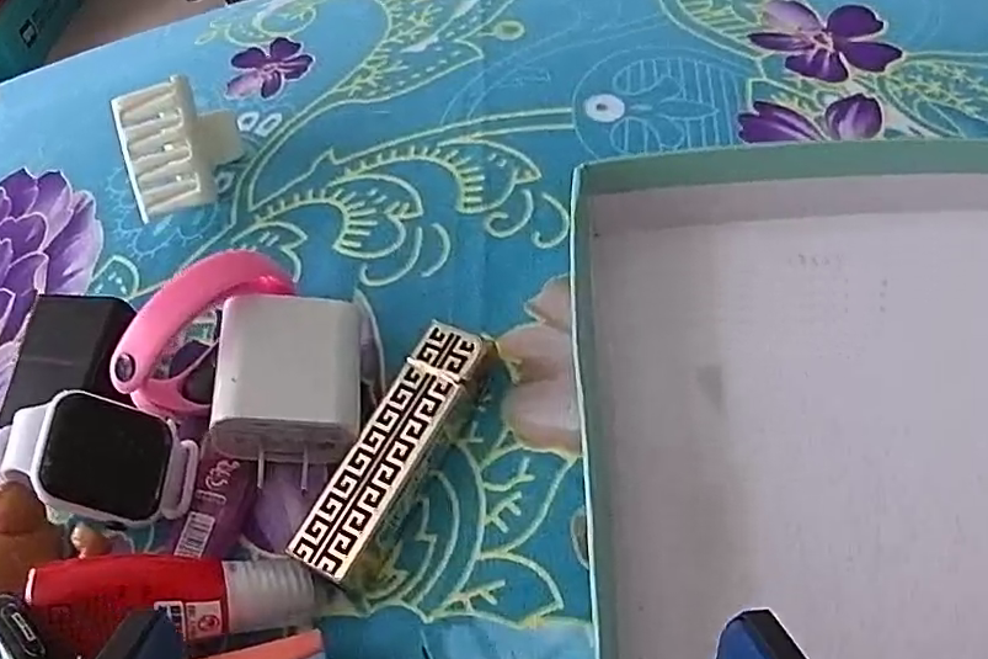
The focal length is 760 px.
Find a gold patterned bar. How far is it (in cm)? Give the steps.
Location: (363, 500)
Edge pixels: (321, 574), (468, 332)
Size in the image = sqrt((468 - 321)**2 + (574 - 332)**2) = 283 px
True size ~ 7.9 cm
Distance from the camera = focal length * true size / size in the image = 760 * 7.9 / 283 = 21.2 cm
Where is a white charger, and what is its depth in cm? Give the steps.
Location: (288, 355)
Edge pixels: (283, 460), (291, 296)
Size in the image = sqrt((291 - 283)**2 + (460 - 296)**2) = 164 px
True size ~ 4.8 cm
Distance from the camera = focal length * true size / size in the image = 760 * 4.8 / 164 = 22.2 cm
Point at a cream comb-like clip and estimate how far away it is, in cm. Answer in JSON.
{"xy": [172, 149], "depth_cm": 25.2}
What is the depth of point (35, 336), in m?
0.23
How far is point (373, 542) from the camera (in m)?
0.20
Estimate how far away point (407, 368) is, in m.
0.21
